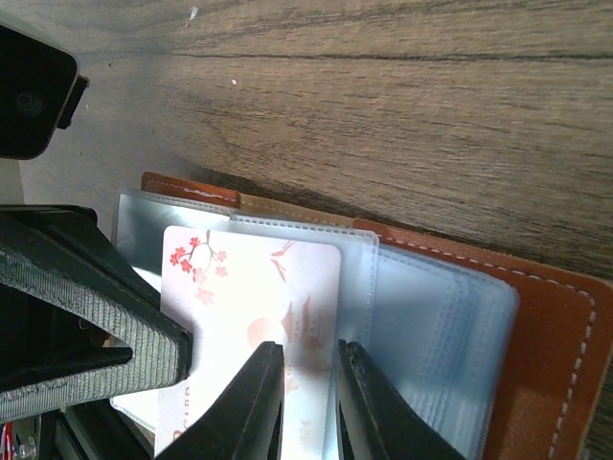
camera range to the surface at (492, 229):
8.1 centimeters
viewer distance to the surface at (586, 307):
6.8 centimeters
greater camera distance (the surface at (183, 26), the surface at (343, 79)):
the surface at (183, 26)
